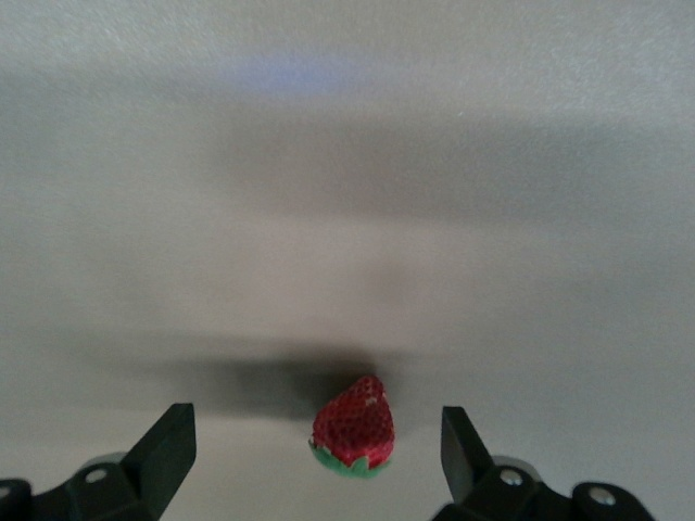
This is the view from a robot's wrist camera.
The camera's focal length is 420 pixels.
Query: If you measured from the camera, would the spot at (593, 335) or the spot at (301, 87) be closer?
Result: The spot at (301, 87).
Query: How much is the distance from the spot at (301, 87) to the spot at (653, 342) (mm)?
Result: 170 mm.
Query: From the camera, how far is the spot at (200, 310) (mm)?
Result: 158 mm.
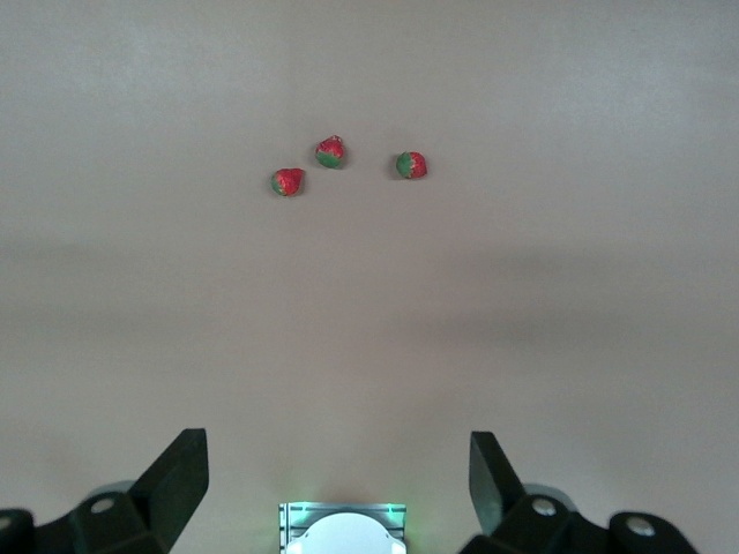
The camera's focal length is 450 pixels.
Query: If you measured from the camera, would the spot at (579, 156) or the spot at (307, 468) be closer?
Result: The spot at (579, 156).
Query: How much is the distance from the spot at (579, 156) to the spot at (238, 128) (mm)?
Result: 408 mm.
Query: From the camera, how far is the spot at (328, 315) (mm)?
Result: 592 mm.
